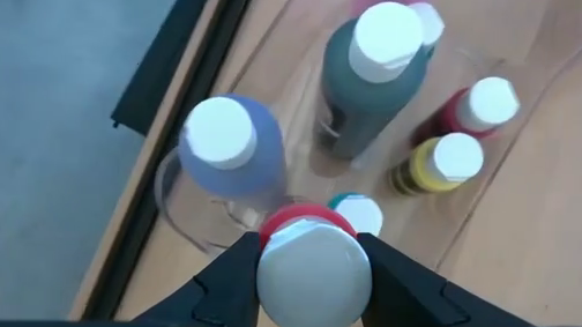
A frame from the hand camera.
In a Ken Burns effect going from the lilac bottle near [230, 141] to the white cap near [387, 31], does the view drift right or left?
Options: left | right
right
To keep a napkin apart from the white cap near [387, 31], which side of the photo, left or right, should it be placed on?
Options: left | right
left
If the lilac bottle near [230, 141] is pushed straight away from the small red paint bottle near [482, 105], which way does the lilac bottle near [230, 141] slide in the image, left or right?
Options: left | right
left
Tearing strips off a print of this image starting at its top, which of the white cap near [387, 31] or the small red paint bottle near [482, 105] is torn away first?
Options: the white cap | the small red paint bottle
the white cap
